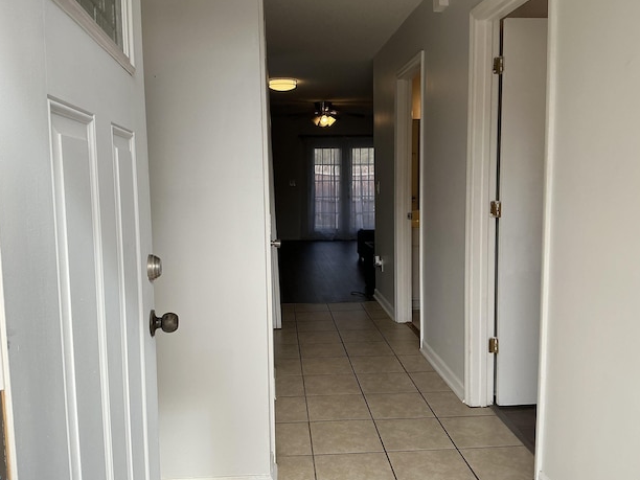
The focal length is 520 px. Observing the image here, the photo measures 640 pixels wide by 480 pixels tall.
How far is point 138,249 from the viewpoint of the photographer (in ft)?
3.45

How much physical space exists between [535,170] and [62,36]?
8.24ft

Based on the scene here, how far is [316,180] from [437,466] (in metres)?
8.86

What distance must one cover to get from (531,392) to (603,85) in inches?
72.1

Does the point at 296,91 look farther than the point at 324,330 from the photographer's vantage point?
Yes

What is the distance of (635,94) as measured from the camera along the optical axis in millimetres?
1462

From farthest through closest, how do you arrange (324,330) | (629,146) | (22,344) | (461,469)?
(324,330) > (461,469) > (629,146) > (22,344)

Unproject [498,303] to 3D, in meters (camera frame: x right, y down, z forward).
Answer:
(0.94, 0.34, 2.78)

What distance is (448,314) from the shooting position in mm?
3216

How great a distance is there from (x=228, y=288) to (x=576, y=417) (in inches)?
50.8

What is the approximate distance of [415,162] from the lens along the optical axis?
5.50m

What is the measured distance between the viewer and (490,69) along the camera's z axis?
8.72 feet

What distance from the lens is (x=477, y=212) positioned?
8.98 ft

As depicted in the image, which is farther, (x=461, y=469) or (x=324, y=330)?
(x=324, y=330)

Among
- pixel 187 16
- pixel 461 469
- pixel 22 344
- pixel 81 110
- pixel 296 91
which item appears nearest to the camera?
pixel 22 344

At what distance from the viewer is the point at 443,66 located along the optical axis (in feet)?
10.3

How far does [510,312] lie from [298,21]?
2642 millimetres

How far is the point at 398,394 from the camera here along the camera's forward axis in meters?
3.05

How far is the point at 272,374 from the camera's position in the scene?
2063 millimetres

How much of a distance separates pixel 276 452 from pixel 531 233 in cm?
168

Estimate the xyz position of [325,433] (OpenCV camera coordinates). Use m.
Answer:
(0.03, 0.95, 2.59)

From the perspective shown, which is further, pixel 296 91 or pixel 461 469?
pixel 296 91

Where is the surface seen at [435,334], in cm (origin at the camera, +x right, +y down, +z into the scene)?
(76, 62, 348)
